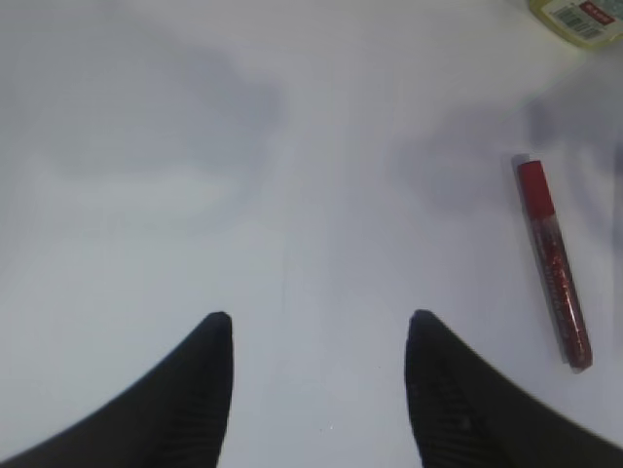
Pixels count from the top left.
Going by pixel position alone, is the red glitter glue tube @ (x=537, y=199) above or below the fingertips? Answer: above
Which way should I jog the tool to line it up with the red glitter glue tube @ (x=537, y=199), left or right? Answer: right
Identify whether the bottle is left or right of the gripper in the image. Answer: right
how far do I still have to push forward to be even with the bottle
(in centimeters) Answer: roughly 17.8 centimeters
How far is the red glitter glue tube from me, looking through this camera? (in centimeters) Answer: roughly 27.5 centimeters
